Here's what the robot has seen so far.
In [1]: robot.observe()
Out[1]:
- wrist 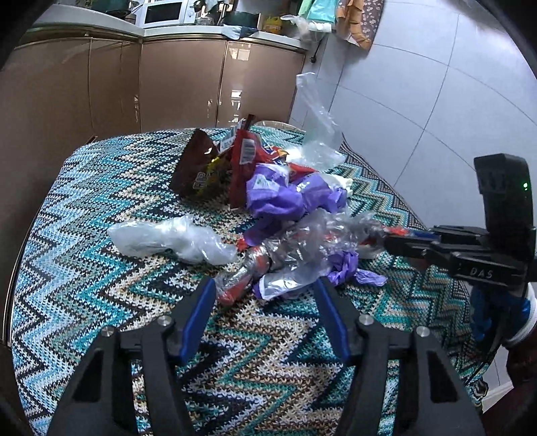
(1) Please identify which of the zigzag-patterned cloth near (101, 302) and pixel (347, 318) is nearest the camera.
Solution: Going with pixel (347, 318).
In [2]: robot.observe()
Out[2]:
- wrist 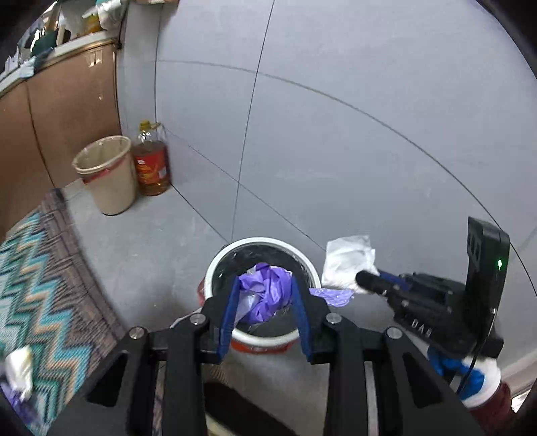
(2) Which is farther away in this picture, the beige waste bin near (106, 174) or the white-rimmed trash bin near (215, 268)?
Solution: The beige waste bin, I'd say.
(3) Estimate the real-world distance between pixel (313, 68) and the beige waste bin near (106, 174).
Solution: Looks like 75.2 centimeters.
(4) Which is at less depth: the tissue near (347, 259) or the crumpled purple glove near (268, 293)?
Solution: That's the crumpled purple glove.
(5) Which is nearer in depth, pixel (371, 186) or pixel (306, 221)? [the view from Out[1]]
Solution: The nearer one is pixel (306, 221).
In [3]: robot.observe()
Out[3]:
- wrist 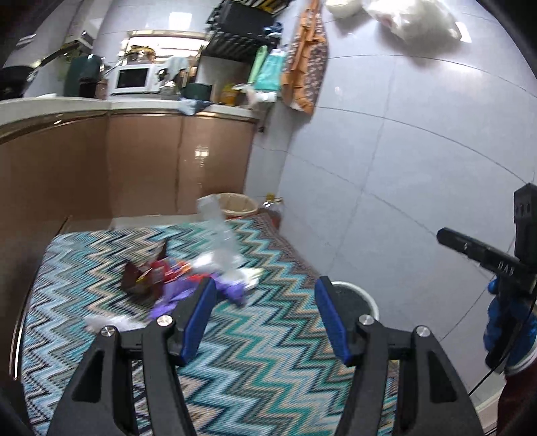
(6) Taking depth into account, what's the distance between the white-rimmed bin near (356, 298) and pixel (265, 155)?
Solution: The distance is about 90.0 centimeters.
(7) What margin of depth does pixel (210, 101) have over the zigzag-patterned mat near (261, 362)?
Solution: Around 76.6 centimeters deeper.
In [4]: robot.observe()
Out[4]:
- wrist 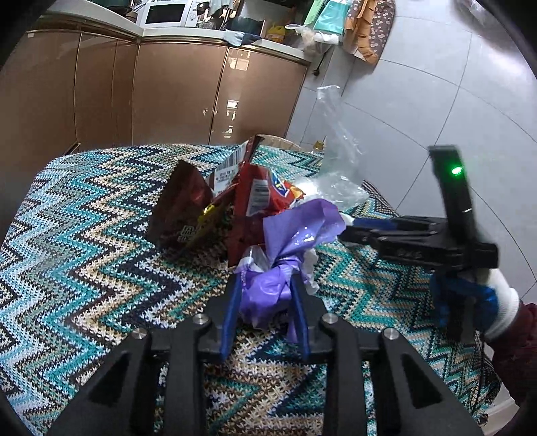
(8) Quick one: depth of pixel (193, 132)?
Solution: 99.4 centimeters.
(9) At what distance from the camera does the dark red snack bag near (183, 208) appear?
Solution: The camera is 12.3 centimeters from the dark red snack bag near (183, 208).
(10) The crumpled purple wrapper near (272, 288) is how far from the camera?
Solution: Its depth is about 10.8 centimeters.
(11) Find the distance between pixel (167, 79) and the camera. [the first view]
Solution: Estimated at 77.6 centimeters.
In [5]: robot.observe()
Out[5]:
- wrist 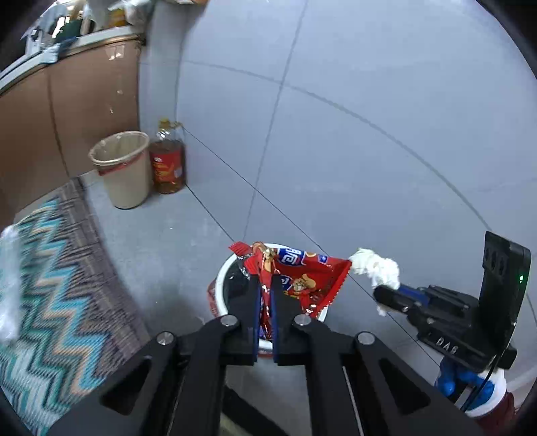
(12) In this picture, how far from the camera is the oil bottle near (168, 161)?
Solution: 79.4 centimeters.
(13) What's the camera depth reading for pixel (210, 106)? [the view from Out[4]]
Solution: About 91.5 centimeters.
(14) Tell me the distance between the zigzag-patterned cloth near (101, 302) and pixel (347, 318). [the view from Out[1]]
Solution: Straight line: 17.3 centimeters.
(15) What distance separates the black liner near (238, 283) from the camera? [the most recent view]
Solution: Close to 48.0 centimeters.
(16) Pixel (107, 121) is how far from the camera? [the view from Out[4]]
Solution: 64.9 centimeters.
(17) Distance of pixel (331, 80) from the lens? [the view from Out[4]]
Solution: Around 81.9 centimeters.
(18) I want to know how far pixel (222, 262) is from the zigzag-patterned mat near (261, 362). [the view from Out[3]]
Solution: 18.1 centimeters or so.
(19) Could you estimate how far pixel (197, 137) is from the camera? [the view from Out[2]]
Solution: Approximately 60.1 centimeters.
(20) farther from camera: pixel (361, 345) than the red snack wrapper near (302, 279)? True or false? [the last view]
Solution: false
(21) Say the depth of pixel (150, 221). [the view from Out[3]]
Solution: About 119.9 centimeters.
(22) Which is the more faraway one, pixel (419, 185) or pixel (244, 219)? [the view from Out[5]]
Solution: I think pixel (244, 219).
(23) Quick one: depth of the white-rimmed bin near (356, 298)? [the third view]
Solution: About 73.6 centimeters from the camera.
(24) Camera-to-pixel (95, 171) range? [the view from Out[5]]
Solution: Roughly 79.4 centimeters from the viewpoint.
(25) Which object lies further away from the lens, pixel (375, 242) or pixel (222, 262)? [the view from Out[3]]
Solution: Probably pixel (375, 242).
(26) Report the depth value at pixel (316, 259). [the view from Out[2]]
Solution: Maybe 50.4 centimeters.
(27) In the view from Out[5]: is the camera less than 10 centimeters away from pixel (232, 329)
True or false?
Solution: true
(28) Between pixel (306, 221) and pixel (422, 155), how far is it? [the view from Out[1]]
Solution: My estimate is 72.8 centimeters.
